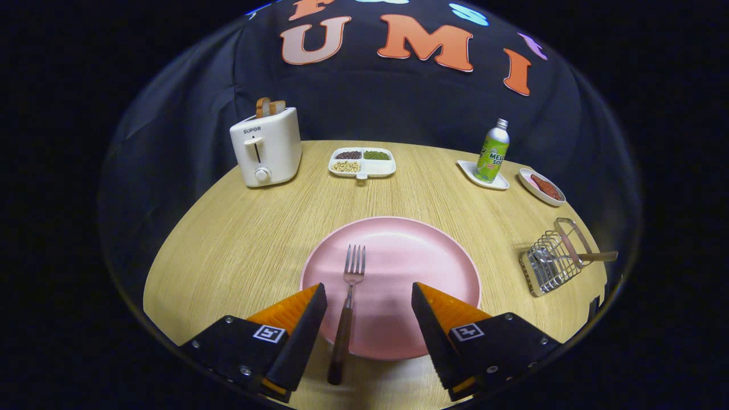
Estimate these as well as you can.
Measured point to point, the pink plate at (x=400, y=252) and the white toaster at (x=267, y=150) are 30.9 centimeters apart.
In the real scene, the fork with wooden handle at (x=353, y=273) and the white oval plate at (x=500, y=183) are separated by 46.1 centimeters, point to point.
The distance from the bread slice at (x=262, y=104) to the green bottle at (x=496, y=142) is 53.7 centimeters.
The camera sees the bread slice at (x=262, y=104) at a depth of 29.5 centimeters.
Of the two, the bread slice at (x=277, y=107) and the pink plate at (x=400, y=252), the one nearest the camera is the pink plate.
